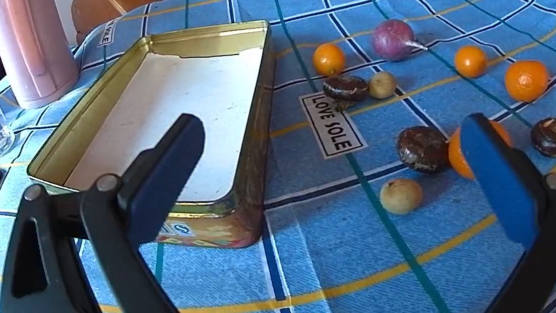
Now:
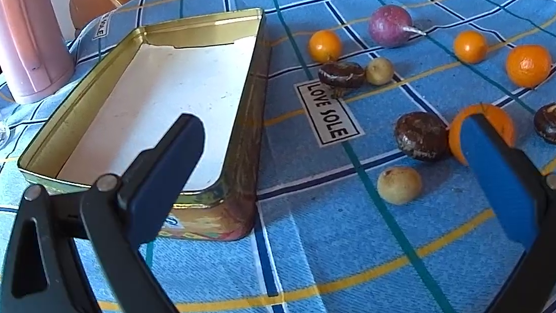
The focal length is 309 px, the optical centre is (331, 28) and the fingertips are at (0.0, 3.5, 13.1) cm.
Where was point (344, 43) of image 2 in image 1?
[348, 56]
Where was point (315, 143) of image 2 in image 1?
[320, 155]
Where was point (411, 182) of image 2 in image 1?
[412, 193]
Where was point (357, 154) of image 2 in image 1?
[360, 166]
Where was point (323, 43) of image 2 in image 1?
[327, 56]
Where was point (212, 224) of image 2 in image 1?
[223, 232]
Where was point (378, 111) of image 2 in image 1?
[380, 124]
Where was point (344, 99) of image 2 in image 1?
[347, 112]
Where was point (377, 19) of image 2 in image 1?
[380, 33]
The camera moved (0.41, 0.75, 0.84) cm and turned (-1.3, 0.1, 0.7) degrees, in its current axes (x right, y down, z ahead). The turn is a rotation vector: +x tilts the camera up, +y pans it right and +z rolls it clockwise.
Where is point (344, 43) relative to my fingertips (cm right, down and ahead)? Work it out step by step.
Match in image 1: (348, 56)
Lens distortion: small
With the camera's turn undone = (348, 56) rotated by (1.3, -0.1, -0.7) degrees = (348, 49)
Disparity in y = 49 - 43 = 6 px, too small to triangulate
Depth by eye ≈ 38.0 cm
Right of the camera = (x - centre x) * depth / focal length = (344 - 331) * 38.0 / 309 = 1.6 cm
Down from the camera = (y - centre y) * depth / focal length = (43 - 28) * 38.0 / 309 = 1.8 cm
From the fingertips = (right, down, depth) - fingertips = (1.6, 1.8, 38.0) - (0.0, 3.5, 13.1) = (1.6, -1.7, 24.9) cm
Would closing now pinch that exact spot? no
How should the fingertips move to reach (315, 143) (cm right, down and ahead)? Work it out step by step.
Match in image 1: (320, 155)
Lens distortion: small
With the camera's turn undone = (320, 155) rotated by (1.3, -0.1, -0.7) degrees = (321, 147)
Disparity in x = 321 - 315 = 6 px, too small to triangulate
Depth by eye ≈ 22.5 cm
Right of the camera ≈ -1.2 cm
Down from the camera ≈ 8.8 cm
From the fingertips = (right, down, depth) - fingertips = (-1.2, 8.8, 22.5) - (0.0, 3.5, 13.1) = (-1.2, 5.3, 9.4) cm
Would closing now pinch that exact spot? no
